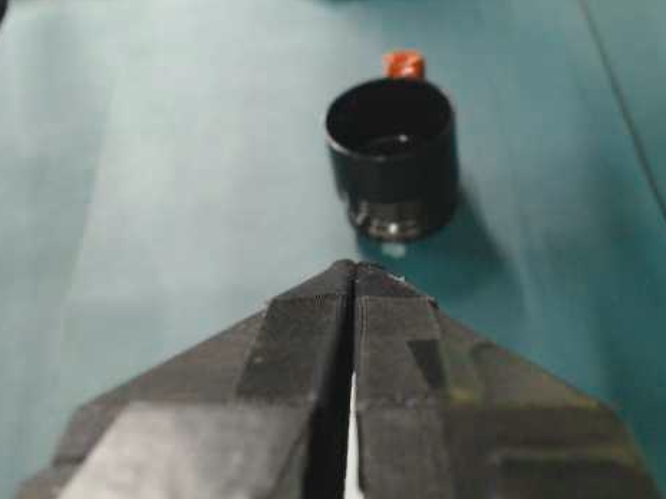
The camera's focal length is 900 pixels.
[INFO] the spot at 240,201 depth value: 56.4 cm
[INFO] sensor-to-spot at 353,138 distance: 53.1 cm
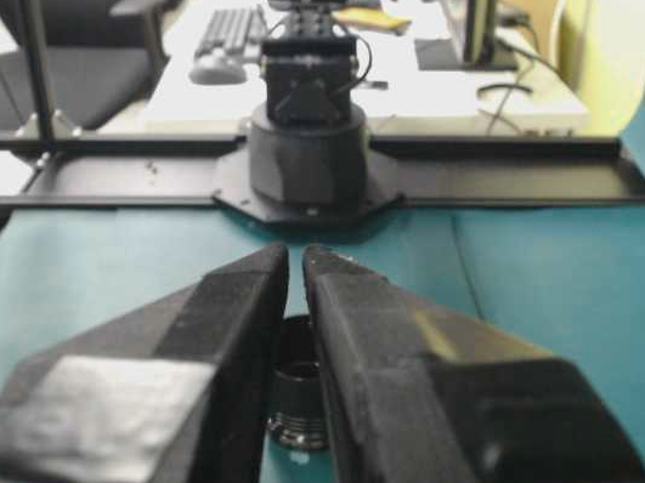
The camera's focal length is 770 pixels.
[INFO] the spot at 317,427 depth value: 50.1 cm
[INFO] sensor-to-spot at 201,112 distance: 118.5 cm
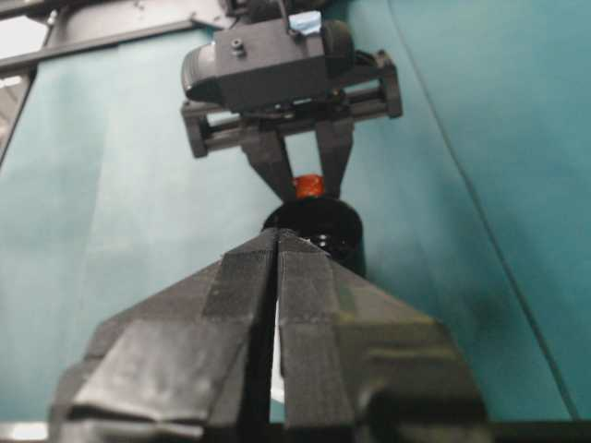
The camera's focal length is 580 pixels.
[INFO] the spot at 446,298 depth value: 42.3 cm
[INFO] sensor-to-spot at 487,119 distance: 56.0 cm
